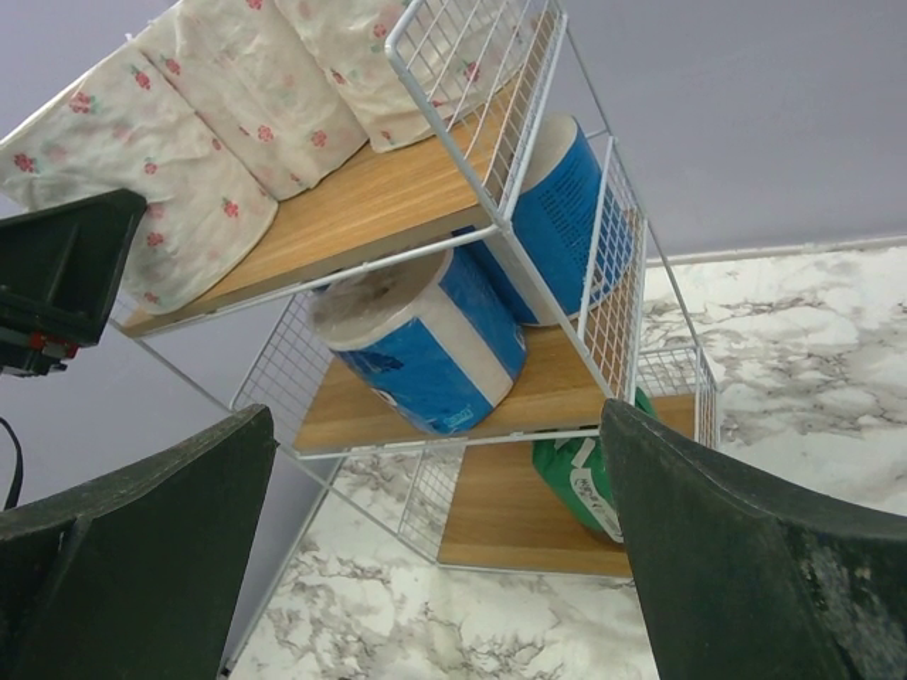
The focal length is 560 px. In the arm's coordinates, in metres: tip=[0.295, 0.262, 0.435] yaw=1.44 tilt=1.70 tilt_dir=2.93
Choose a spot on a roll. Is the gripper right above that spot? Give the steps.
Roll: pixel (420, 326)
Going straight down, the gripper lands: below the image
Gap right in the image: about -0.056 m
Gap up in the image: about 0.141 m
Image right, in the arm's axes = (cos(yaw), sin(yaw)) = (cos(1.44), sin(1.44)) = (0.130, 0.991)
Image up, in the arm's axes = (-sin(yaw), cos(yaw)) = (-0.991, 0.130)
Move = gap right * image right + gap up * image up = -0.056 * (0.130, 0.991) + 0.141 * (-0.991, 0.130) = (-0.147, -0.037) m
New position = tip + move = (0.295, 0.262) + (-0.147, -0.037) = (0.148, 0.225) m
Distance to move = sqrt((-0.147)^2 + (-0.037)^2) = 0.152 m
Lined up (within 0.02 m)? 0.152 >= 0.02, so no
